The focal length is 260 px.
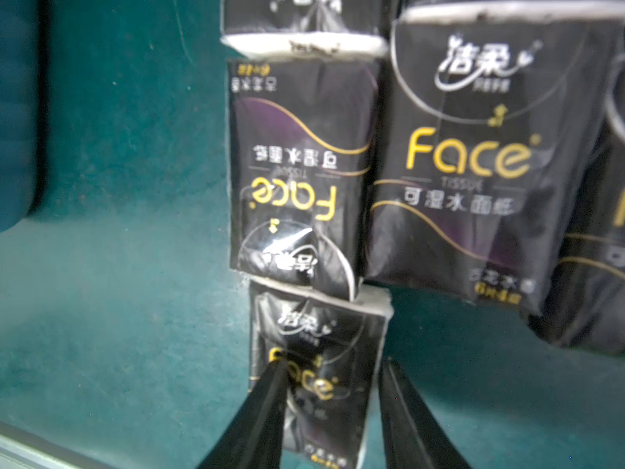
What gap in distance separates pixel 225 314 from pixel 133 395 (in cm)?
9.0

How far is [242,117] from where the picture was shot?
0.077m

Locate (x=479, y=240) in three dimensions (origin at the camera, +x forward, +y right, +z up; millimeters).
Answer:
(64, 41, -1)

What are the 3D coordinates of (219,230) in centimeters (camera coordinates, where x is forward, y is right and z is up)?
(11.6, -4.1, 0.2)

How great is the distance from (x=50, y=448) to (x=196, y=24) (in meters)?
0.282

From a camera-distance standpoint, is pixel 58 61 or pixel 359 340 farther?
pixel 58 61

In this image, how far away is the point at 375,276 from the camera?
0.246 feet

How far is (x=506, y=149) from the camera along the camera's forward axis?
59 mm

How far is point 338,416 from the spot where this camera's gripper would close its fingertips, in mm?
12

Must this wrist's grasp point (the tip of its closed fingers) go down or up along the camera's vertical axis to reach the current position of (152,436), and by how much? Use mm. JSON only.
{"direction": "down", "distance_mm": 63}

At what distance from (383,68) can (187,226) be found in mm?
99

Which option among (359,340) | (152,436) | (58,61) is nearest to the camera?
(359,340)

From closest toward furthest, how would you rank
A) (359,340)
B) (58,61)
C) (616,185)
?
(616,185) < (359,340) < (58,61)

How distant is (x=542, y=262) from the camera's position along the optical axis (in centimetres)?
6.1

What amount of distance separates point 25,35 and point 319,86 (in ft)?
0.458

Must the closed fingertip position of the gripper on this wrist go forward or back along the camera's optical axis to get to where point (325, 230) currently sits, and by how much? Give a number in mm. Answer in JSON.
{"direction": "back", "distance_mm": 21}

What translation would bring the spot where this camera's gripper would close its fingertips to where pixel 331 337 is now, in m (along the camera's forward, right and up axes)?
(-0.013, 0.002, 0.020)

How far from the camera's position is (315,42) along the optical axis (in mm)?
67

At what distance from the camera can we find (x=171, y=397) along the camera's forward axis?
148 mm

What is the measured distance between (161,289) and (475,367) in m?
0.142

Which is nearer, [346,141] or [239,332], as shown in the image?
[346,141]

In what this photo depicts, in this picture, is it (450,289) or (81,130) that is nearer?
(450,289)

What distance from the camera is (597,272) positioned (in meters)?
0.059

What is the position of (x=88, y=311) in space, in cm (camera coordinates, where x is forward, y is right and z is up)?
(15.5, -12.8, -4.1)

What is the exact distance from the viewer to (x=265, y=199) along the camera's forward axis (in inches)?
3.10

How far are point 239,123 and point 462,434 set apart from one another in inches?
5.24

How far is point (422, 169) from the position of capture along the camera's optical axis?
65mm
